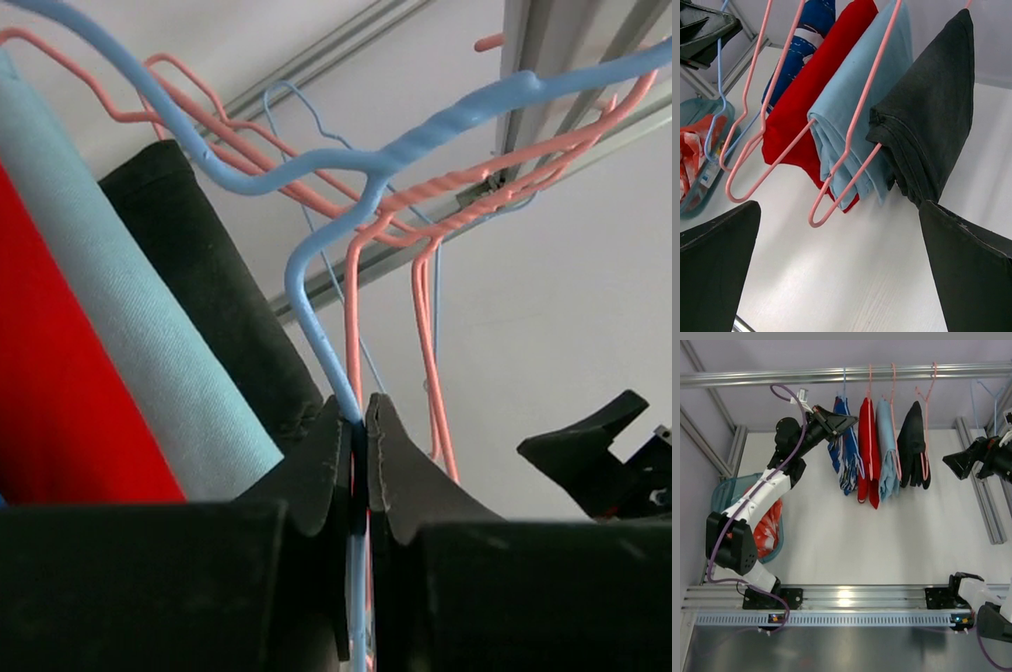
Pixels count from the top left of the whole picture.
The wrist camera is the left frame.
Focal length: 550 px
The point at <558, 231> is more remote from the camera than the point at <392, 484> by 610mm.
Measured from the camera, the farther of the point at <373, 303> and the point at <116, 304> is the point at <373, 303>.
In camera coordinates, the point at <415, 382> has a depth of 780mm.
The point at <648, 364> lies at a distance from the point at <116, 304> of about 677mm.
The z-distance from the camera to the point at <403, 250> is 602mm.
The point at <648, 364> has a depth from the camera of 695mm.
Straight-line distance, the point at <558, 231> to the point at <415, 382>: 281mm.
